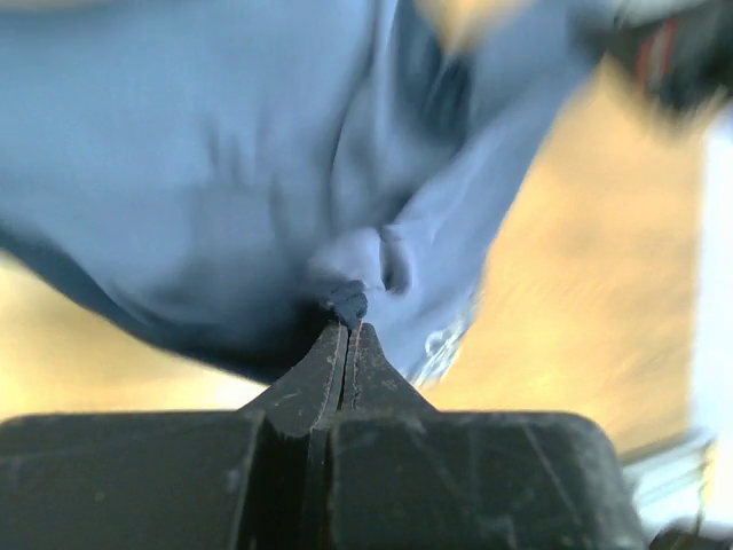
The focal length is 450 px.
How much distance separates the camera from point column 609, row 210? Point column 609, row 210 sits about 49.1 centimeters away.
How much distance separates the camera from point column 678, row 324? Point column 678, row 324 sits about 60.0 centimeters away.
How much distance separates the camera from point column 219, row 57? Point column 219, row 57 sits about 25.2 centimeters away.
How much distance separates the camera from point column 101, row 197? Point column 101, row 197 sits about 22.7 centimeters away.
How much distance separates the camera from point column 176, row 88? Point column 176, row 88 sits about 24.2 centimeters away.
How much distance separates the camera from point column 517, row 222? Point column 517, row 222 sits about 40.8 centimeters away.
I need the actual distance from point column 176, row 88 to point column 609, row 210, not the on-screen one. approx 44.7 centimeters
